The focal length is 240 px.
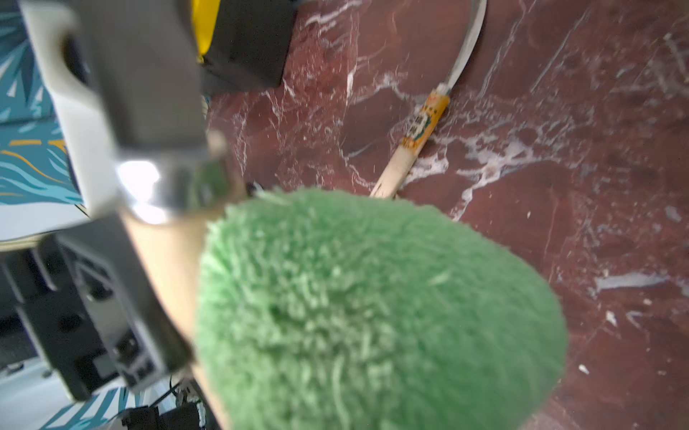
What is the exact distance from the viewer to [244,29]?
36.9cm

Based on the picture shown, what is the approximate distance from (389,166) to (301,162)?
16.8cm

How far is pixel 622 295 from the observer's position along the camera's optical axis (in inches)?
6.78

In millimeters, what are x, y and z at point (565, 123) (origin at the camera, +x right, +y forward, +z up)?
(189, 201, 69)

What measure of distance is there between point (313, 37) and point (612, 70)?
37.7 cm

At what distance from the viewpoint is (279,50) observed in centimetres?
42.9

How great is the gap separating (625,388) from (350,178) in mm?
289

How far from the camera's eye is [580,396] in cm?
17.9

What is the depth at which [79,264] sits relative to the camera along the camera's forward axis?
0.278ft

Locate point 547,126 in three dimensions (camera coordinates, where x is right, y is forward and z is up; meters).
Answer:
(0.180, 0.208, 0.068)

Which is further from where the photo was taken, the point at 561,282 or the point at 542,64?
the point at 542,64

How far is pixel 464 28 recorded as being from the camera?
260 mm

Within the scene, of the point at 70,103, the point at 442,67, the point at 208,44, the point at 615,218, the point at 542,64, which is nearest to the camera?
the point at 70,103

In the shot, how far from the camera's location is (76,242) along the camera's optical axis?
0.08 metres

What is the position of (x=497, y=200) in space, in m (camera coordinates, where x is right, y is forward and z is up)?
(0.147, 0.224, 0.009)

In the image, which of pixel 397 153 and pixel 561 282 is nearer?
pixel 561 282

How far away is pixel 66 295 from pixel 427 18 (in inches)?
14.83

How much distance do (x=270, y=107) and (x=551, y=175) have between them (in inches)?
16.98

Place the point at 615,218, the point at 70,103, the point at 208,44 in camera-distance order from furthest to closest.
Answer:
the point at 208,44
the point at 615,218
the point at 70,103

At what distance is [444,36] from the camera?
0.27m

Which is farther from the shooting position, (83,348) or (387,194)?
(387,194)

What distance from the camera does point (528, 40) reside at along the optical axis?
0.732ft

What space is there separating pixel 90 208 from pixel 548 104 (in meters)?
0.32
